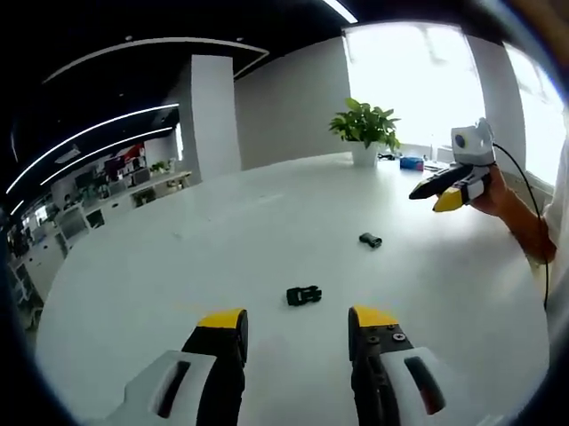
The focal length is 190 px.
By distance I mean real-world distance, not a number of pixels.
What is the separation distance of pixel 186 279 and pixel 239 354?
182 mm

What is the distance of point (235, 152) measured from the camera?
105.74 inches

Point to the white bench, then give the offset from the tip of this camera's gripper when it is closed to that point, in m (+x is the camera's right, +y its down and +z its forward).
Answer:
[222, 257], offset (-0.096, -0.003, 0.125)

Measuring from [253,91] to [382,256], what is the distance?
363.8 cm

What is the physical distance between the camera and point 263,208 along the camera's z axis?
42.0cm

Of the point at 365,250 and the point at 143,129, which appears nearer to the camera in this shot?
the point at 365,250

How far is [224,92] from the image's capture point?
2162 millimetres

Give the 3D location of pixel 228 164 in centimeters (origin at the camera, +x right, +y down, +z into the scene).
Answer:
(-98.2, -92.0, 268.6)

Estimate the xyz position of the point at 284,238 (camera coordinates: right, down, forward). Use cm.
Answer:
(-1.3, 2.1, 28.6)

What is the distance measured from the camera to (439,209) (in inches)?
7.60

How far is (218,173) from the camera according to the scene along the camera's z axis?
2605 mm

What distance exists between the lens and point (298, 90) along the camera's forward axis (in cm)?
226.4

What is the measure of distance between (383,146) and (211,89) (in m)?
2.537

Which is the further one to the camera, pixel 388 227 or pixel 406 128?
pixel 406 128

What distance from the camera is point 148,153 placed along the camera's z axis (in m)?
3.854

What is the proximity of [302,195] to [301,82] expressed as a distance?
262.1 centimetres

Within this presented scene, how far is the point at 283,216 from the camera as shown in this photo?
0.367m

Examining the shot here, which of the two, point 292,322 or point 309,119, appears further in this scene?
point 309,119
